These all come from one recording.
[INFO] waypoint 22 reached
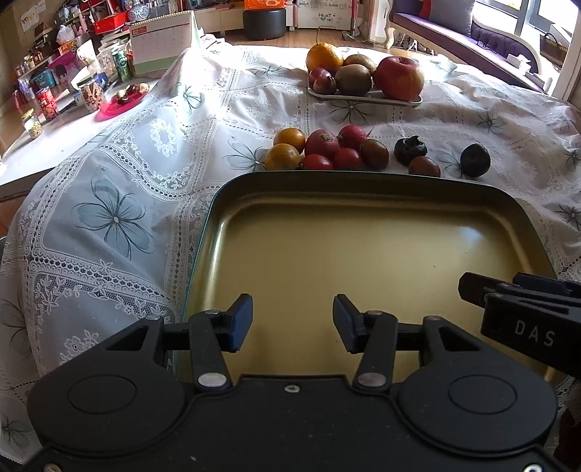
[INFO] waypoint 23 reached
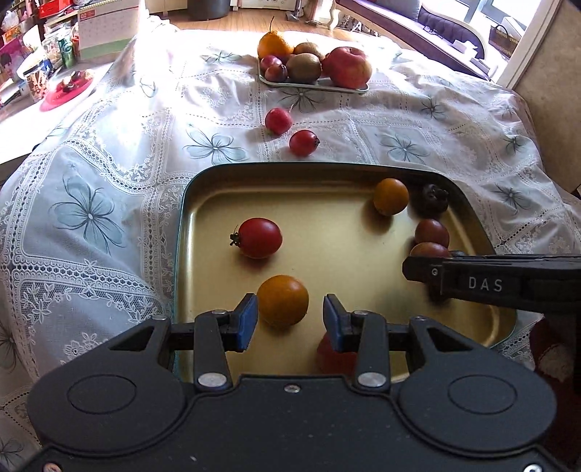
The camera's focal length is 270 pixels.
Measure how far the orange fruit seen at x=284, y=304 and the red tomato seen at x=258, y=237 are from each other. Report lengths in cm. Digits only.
6.0
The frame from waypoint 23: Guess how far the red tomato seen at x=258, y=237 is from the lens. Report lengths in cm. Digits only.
21.7
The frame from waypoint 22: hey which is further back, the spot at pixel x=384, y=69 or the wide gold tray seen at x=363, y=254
spot at pixel x=384, y=69
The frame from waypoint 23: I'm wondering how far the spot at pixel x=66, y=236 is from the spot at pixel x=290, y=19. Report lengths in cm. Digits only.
270.1
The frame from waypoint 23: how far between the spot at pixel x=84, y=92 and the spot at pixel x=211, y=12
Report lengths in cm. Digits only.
191.5
